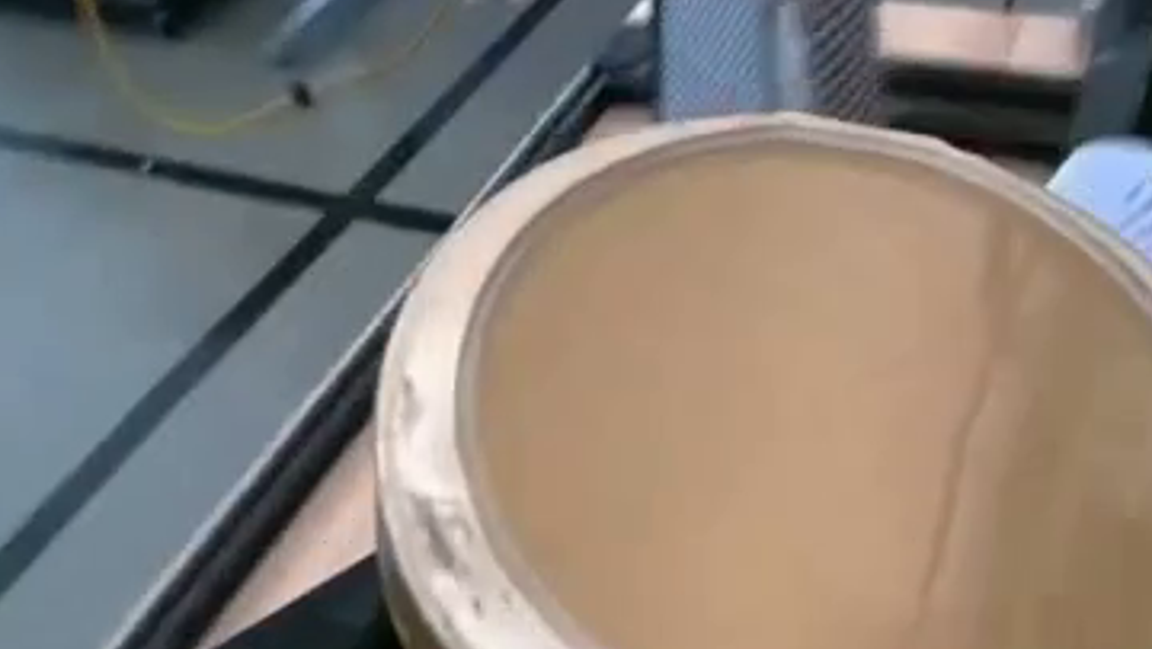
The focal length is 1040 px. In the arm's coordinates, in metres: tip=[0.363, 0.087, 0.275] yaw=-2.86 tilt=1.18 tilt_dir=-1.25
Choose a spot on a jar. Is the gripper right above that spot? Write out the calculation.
Jar: pixel (843, 513)
Going straight down, the gripper lands at: (737, 592)
Error right in the image ~ 0.006 m
Error up in the image ~ -0.023 m (measured in the arm's xy plane; from this camera angle, the point appears above the landing spot)
Image right, in the arm's axes = (cos(yaw), sin(yaw)) = (cos(-2.86), sin(-2.86)) = (-0.961, -0.278)
Image up, in the arm's axes = (-sin(yaw), cos(yaw)) = (0.278, -0.961)
Move = error right * image right + error up * image up = 0.006 * (-0.961, -0.278) + (-0.023) * (0.278, -0.961) = (-0.012, 0.020) m
New position = tip + move = (0.363, 0.087) + (-0.012, 0.020) = (0.351, 0.107) m
Distance to move = sqrt((-0.012)**2 + 0.020**2) = 0.023 m
Lined up (within 0.02 m)? 0.023 >= 0.02, so no
